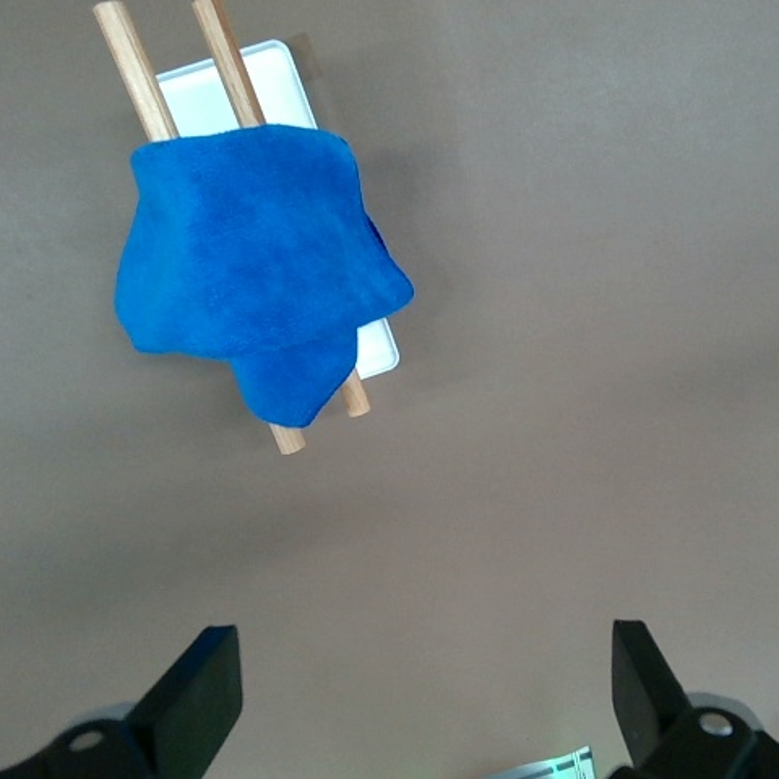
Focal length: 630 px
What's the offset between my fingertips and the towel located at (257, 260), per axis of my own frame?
left: 4.0in, up: 4.7in, forward: 7.0in
